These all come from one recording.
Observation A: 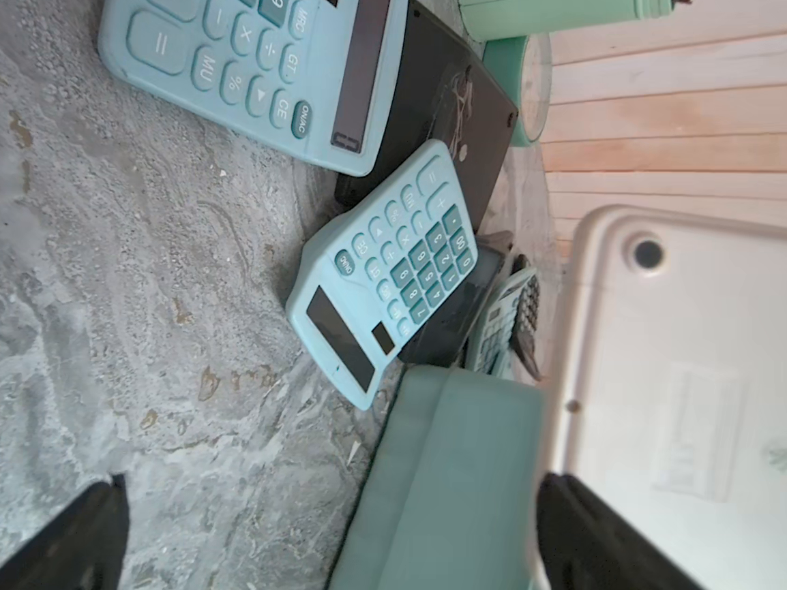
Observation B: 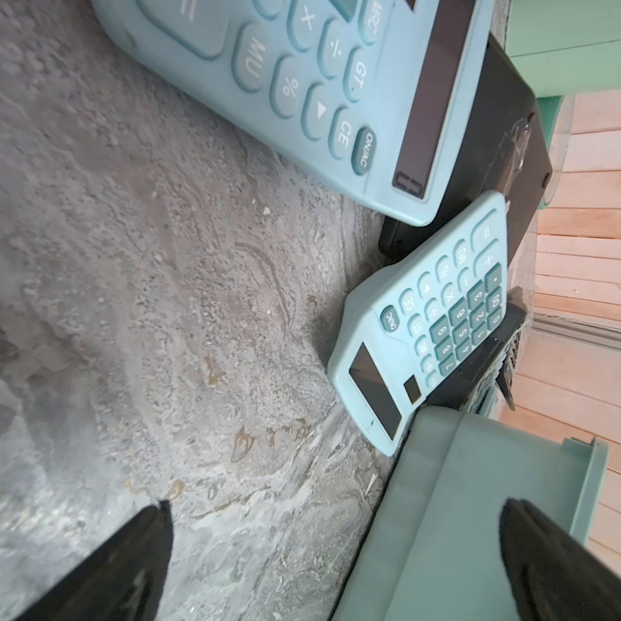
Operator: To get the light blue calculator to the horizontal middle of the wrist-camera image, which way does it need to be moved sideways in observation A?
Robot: Right
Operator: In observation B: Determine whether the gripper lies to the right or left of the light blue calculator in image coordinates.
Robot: Left
